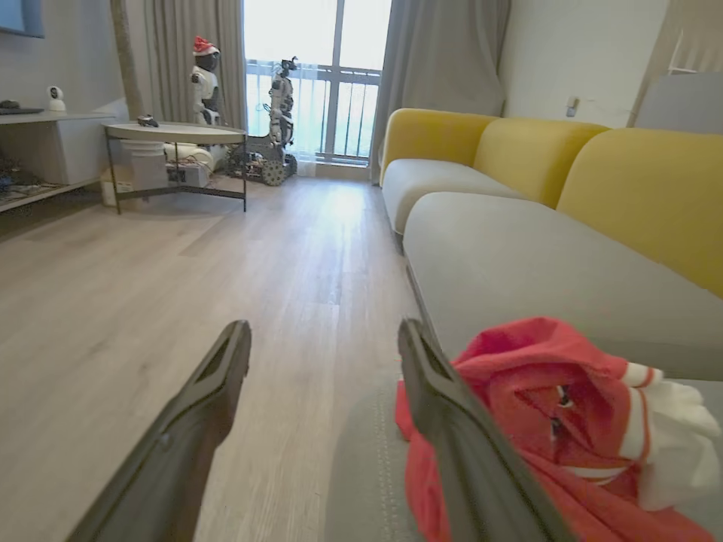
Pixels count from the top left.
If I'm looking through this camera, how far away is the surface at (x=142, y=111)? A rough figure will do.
259 centimetres.
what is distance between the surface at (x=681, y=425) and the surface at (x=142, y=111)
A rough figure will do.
322 centimetres.
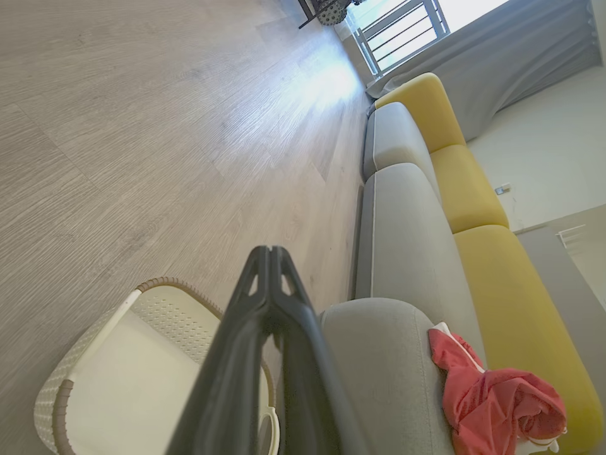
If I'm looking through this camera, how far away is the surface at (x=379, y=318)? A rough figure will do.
71 centimetres.
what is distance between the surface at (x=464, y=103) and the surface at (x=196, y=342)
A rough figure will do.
375 centimetres.
